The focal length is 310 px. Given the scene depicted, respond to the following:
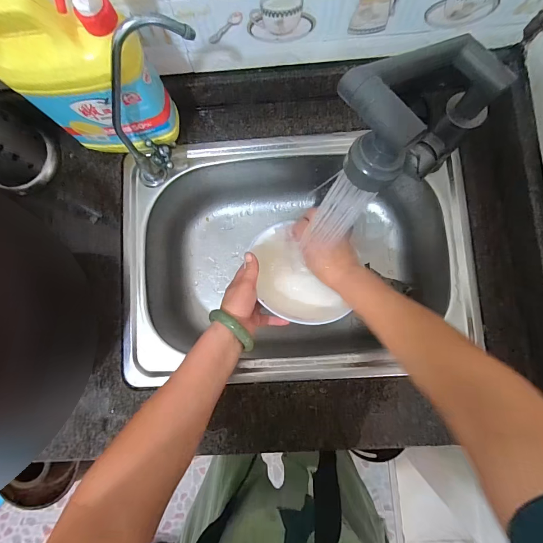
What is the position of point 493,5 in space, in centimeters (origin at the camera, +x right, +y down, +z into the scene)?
(25.8, -30.9, 36.2)

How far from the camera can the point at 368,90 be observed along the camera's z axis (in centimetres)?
23.6

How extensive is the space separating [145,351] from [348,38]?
0.50 meters

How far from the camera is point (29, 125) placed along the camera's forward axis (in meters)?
0.45

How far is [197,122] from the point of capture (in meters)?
0.47

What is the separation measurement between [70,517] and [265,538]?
8.40 inches

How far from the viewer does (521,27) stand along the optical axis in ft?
1.29

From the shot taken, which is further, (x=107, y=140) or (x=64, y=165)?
(x=64, y=165)

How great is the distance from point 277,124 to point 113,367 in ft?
1.43

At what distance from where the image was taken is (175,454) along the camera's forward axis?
29.9cm

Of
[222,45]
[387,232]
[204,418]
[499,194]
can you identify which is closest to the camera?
[204,418]

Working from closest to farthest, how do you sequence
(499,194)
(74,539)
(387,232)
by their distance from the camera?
(74,539), (499,194), (387,232)

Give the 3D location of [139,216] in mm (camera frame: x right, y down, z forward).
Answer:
(-203, -86, 479)

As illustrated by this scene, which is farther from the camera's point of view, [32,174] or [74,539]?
[32,174]

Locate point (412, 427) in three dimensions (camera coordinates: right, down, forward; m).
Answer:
(0.188, 0.208, 0.423)

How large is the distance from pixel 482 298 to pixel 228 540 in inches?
17.65

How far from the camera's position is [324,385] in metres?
0.44

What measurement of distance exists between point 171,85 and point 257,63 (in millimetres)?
124

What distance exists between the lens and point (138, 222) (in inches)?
18.81

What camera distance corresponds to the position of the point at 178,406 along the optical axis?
32.0cm

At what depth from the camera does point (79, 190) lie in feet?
1.60

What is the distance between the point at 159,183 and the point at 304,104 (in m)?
0.26

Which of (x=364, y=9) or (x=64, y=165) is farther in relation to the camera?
(x=64, y=165)
